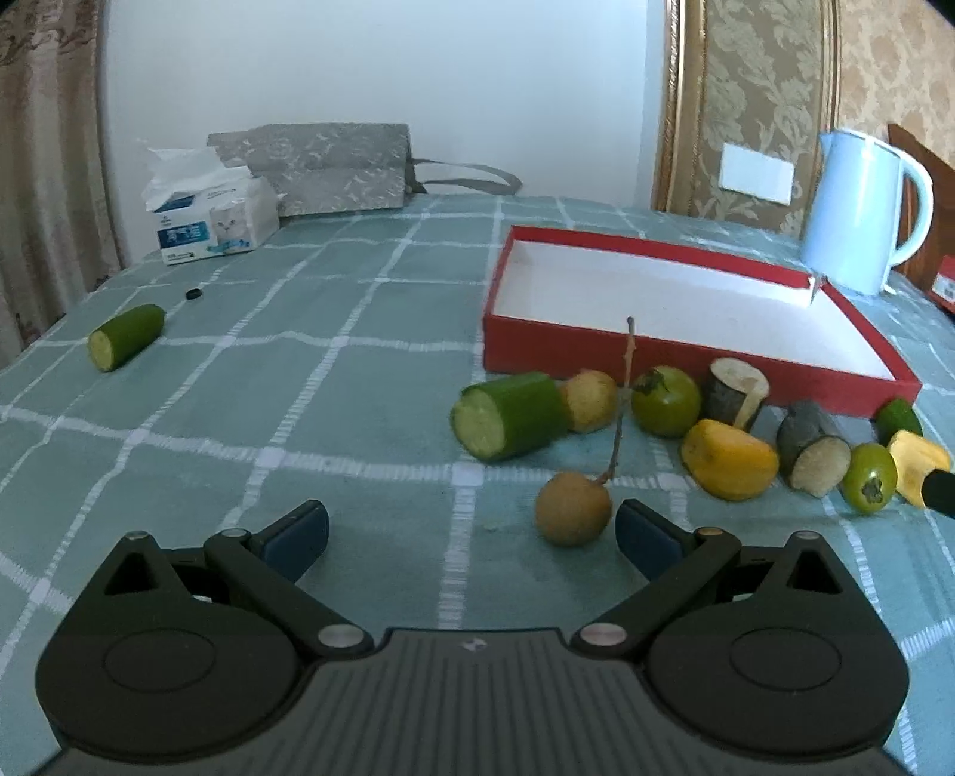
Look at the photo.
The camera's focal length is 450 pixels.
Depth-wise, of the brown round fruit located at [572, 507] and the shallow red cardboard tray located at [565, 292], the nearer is the brown round fruit.
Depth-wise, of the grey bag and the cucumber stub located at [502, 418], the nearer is the cucumber stub.
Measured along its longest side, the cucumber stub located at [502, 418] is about 2 in.
